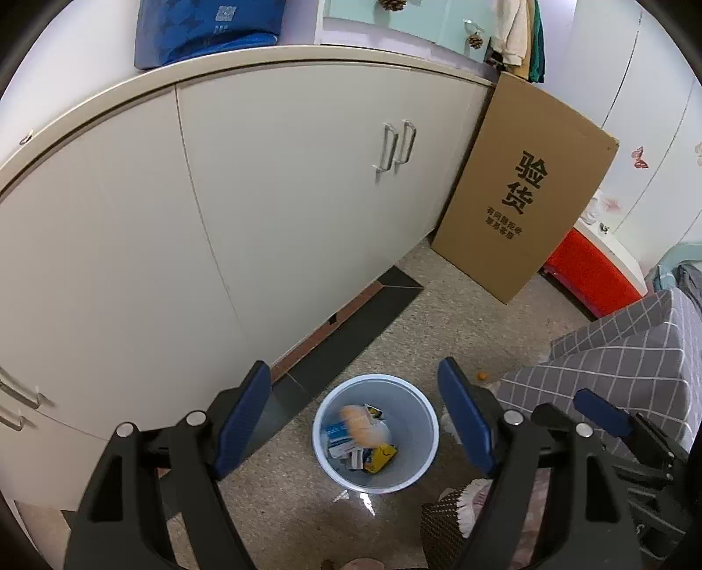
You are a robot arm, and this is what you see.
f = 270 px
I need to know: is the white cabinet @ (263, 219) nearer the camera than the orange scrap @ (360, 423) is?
Yes.
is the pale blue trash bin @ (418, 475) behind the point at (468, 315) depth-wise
No.
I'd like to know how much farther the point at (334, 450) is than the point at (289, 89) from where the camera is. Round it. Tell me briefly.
Estimated 34 centimetres.
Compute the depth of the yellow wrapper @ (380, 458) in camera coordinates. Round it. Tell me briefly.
59 centimetres, roughly.
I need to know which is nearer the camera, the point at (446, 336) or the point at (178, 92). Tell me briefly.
The point at (178, 92).
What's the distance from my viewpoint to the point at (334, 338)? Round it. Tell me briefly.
I'd say 86 centimetres.
